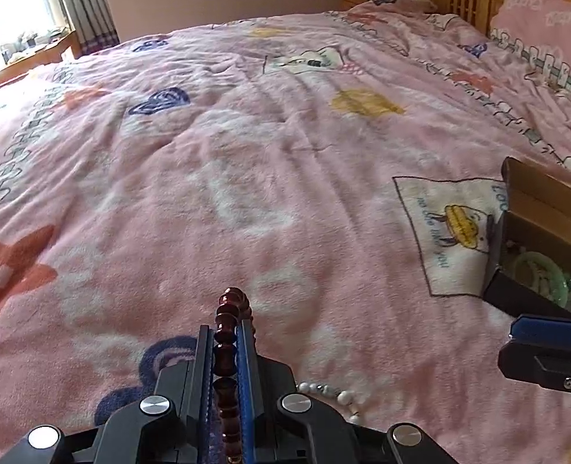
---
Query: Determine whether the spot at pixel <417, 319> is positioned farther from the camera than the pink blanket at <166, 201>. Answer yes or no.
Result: No
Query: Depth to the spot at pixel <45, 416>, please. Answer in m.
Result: 0.206
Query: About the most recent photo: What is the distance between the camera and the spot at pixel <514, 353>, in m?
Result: 0.132
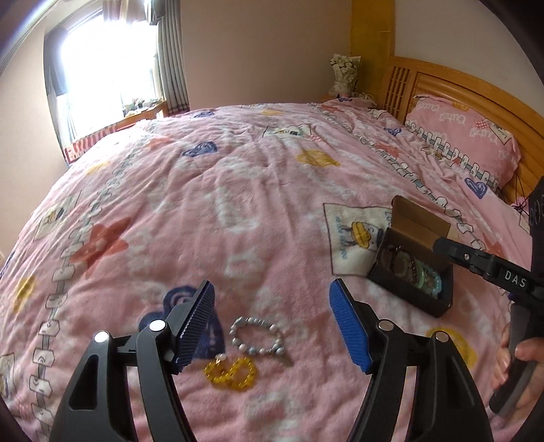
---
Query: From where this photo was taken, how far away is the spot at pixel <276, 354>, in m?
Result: 0.227
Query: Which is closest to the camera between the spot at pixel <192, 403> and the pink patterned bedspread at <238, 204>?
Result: spot at pixel <192, 403>
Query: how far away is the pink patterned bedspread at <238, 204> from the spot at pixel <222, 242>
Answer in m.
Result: 0.106
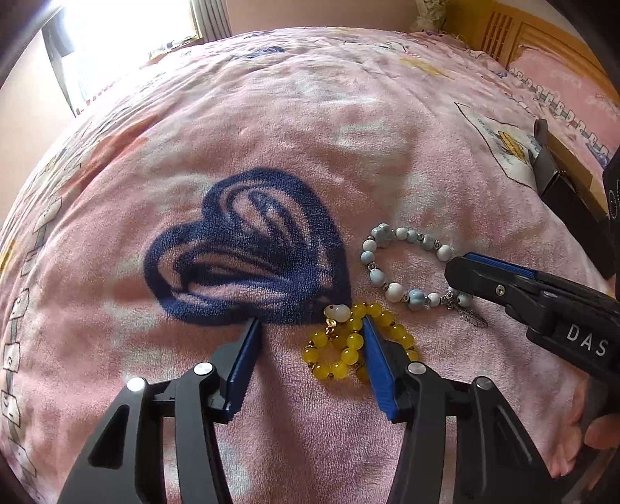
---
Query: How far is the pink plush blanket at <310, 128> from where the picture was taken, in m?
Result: 0.171
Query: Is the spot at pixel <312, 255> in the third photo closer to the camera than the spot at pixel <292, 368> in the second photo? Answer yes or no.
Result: Yes
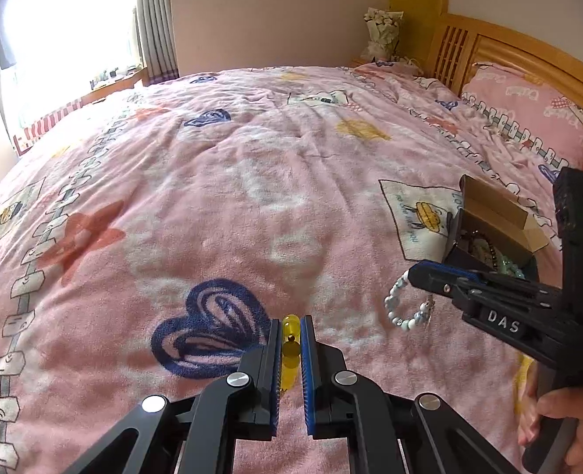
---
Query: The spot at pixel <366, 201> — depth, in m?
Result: 0.375
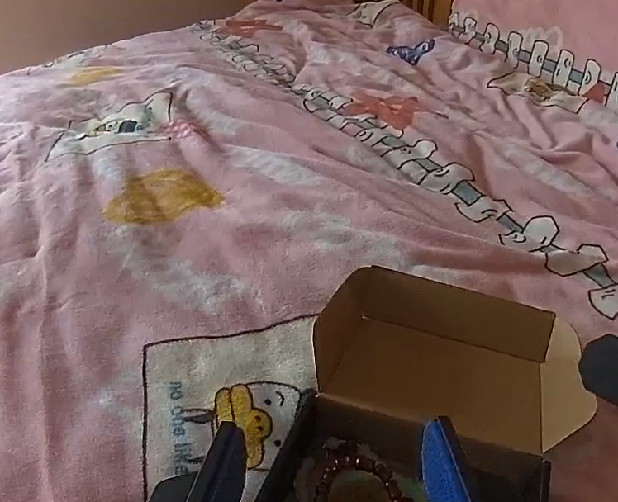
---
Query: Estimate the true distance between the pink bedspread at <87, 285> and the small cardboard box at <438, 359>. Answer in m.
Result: 0.302
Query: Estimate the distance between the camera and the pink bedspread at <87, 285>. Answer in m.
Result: 0.421
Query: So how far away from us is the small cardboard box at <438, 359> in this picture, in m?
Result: 0.338
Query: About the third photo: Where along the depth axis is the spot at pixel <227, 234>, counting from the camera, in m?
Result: 0.132
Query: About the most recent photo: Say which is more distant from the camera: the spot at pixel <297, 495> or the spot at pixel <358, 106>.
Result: spot at pixel <358, 106>
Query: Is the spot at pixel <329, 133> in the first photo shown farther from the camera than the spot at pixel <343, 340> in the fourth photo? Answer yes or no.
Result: Yes
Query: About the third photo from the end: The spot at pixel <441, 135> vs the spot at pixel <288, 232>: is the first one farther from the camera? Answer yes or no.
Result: Yes
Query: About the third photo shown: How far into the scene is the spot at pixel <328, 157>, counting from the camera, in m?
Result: 0.155
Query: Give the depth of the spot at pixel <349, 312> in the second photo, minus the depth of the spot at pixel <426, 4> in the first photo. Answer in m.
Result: -1.186
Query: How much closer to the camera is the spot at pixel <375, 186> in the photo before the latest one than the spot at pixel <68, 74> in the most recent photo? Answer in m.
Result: 0.537
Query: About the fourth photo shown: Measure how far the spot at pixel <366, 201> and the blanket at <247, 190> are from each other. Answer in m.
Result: 0.174
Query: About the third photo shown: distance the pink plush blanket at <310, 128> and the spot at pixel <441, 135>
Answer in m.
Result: 0.119
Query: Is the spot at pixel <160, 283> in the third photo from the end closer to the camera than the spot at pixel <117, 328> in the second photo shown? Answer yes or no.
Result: Yes
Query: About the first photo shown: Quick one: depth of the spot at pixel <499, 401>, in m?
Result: 0.221
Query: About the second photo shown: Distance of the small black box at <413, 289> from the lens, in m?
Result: 0.241
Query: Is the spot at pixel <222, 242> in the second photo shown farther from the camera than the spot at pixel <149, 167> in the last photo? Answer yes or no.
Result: No
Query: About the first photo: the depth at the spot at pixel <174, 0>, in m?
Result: 1.460
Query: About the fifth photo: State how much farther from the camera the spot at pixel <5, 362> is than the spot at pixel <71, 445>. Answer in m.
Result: 0.056
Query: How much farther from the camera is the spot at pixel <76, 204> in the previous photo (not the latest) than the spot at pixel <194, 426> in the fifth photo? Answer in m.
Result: 0.059
